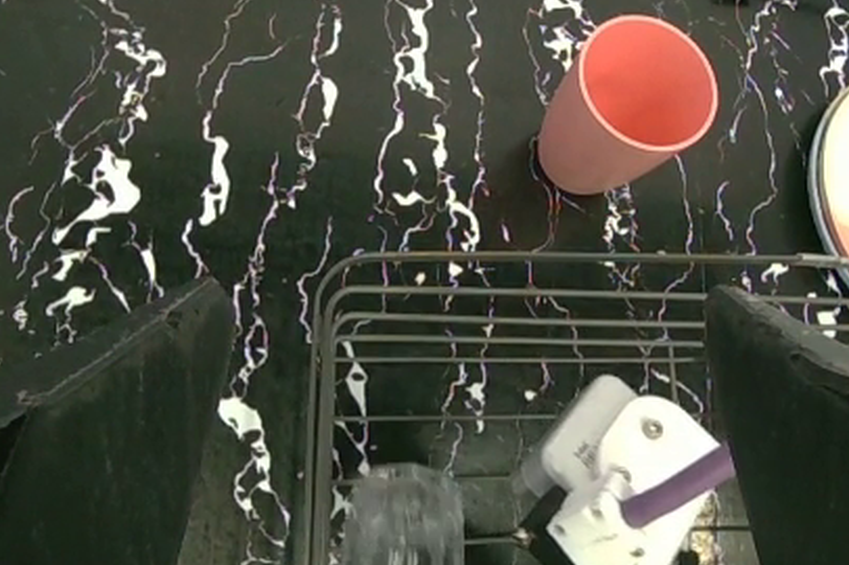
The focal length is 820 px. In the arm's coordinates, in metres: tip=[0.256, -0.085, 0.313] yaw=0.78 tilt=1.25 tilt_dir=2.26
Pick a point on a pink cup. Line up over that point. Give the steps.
Pink cup: pixel (638, 97)
Going straight down, the gripper lands at: (322, 439)
Offset right in the image ~ 0.163 m
Offset up in the image ~ 0.193 m
Image right, in the arm's axes = (cos(yaw), sin(yaw)) = (cos(0.78), sin(0.78)) = (0.711, 0.703)
Image up, in the arm's axes = (-sin(yaw), cos(yaw)) = (-0.703, 0.711)
Move = offset right * image right + offset up * image up = 0.163 * (0.711, 0.703) + 0.193 * (-0.703, 0.711) = (-0.020, 0.252) m
New position = tip + move = (0.256, -0.085) + (-0.020, 0.252) = (0.236, 0.167) m
Distance to move = sqrt((-0.020)**2 + 0.252**2) = 0.253 m
Lined up to begin with (within 0.02 m)? 0.253 >= 0.02, so no
